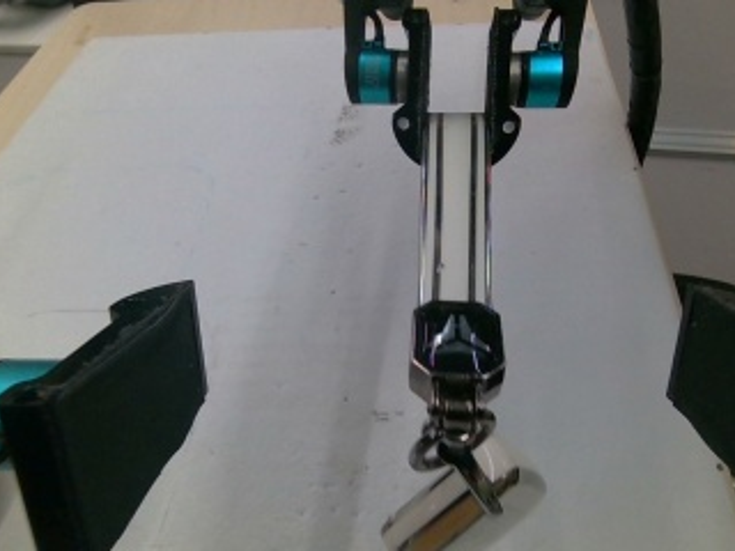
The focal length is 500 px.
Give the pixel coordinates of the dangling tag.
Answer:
(462, 506)

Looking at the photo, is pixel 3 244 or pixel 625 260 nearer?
pixel 625 260

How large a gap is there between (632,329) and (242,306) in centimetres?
22.8

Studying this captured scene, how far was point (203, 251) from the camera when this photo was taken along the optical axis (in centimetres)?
33.9

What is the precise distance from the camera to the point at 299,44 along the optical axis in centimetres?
47.0

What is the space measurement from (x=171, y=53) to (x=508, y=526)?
0.490m

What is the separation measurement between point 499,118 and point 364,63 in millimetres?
40

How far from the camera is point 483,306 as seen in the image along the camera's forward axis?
122mm

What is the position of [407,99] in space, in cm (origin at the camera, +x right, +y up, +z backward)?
(1.1, 4.8, -13.6)

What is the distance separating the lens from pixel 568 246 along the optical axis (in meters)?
0.306

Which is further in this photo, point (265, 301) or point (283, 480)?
point (265, 301)

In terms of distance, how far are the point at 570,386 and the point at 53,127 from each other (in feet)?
1.501

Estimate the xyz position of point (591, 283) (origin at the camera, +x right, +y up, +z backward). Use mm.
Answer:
(133, -5, -289)

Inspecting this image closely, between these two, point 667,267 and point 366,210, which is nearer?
point 667,267

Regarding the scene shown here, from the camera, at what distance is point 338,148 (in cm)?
38.3

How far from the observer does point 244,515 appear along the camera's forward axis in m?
0.241

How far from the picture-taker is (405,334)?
28.6 cm

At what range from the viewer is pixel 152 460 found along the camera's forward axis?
74mm
